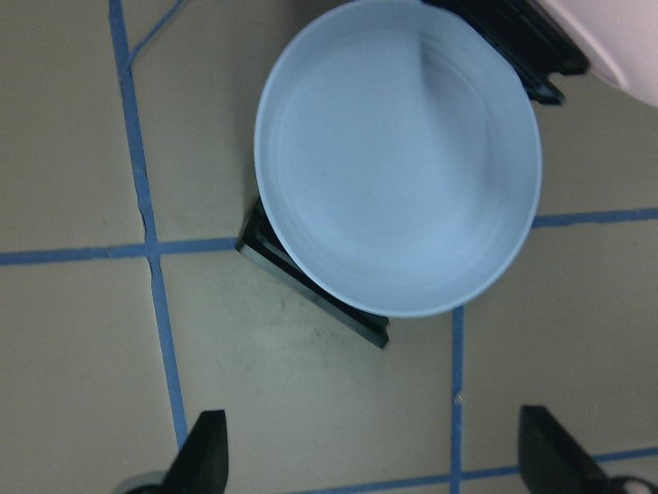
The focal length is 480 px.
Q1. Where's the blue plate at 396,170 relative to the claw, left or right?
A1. right

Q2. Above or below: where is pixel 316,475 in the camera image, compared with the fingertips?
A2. below

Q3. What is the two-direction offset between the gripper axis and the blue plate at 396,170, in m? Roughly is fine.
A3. right by 0.03 metres; up by 0.09 metres

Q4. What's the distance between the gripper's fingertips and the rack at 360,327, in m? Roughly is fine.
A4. 0.15 metres

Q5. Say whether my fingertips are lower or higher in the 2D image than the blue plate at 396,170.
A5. lower

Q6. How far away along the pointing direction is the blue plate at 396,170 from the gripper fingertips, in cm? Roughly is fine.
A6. 20 centimetres

